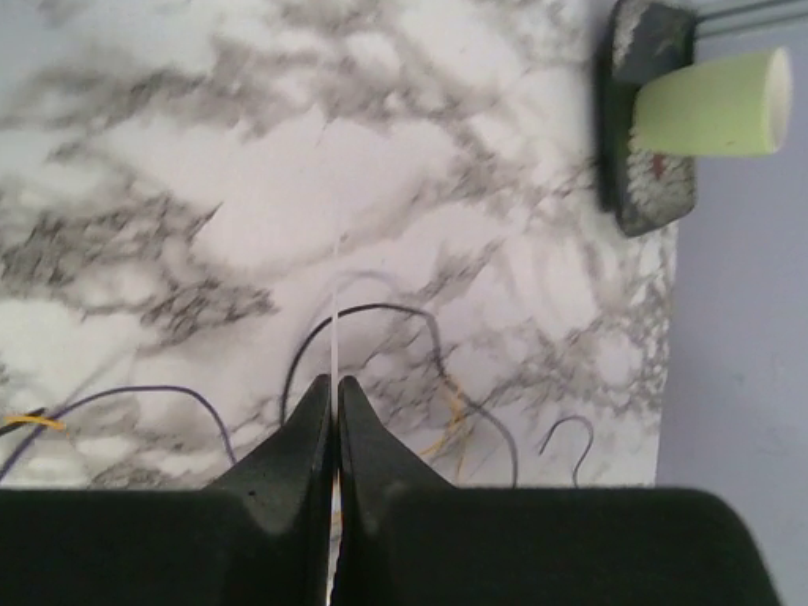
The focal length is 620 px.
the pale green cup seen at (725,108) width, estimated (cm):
7.6
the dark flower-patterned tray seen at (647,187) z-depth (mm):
585
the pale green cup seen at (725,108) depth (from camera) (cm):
48.9
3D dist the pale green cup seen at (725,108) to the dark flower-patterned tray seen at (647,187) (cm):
10.7
